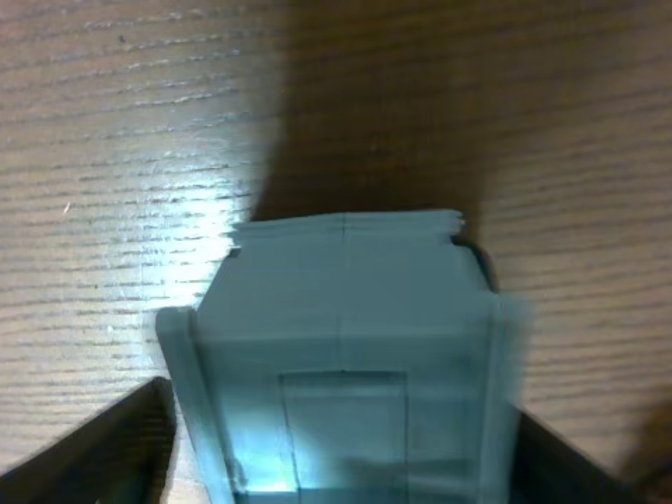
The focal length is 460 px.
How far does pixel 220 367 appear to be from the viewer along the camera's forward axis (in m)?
0.077

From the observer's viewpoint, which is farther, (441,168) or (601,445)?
(601,445)

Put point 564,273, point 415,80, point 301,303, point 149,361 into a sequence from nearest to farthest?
point 301,303 < point 415,80 < point 564,273 < point 149,361

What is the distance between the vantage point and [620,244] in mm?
120

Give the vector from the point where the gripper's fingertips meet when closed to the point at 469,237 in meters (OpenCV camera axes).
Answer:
(0.039, -0.038, 0.025)

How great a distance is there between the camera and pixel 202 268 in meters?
0.128

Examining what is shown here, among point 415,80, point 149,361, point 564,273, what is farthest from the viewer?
point 149,361

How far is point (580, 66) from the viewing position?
0.330 ft

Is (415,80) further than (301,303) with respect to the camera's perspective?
Yes

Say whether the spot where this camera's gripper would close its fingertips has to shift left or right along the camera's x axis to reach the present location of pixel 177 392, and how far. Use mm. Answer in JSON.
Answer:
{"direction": "left", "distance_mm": 24}

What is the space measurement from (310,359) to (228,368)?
14 mm

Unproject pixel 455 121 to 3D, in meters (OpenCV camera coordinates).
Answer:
(0.028, -0.031, 0.107)

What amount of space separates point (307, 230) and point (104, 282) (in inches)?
2.60

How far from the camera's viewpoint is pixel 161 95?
0.106 meters

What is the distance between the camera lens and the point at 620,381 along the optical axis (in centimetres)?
14.0

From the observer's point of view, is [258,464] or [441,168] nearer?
[258,464]

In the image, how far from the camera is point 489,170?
0.112 meters

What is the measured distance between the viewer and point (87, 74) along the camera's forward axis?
0.105m

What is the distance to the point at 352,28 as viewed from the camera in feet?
0.324

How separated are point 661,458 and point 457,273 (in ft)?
0.412

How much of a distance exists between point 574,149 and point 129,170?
11.0 cm

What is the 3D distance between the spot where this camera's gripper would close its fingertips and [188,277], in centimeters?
5.8

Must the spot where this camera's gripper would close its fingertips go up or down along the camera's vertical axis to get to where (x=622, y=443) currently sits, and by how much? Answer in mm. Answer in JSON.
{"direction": "down", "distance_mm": 28}

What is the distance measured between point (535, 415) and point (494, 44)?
113 mm

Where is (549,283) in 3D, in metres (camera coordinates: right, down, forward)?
(0.058, 0.009, 0.126)

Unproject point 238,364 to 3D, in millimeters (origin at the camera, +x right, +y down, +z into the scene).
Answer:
(-17, 19, 77)

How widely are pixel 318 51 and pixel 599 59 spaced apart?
0.061 meters
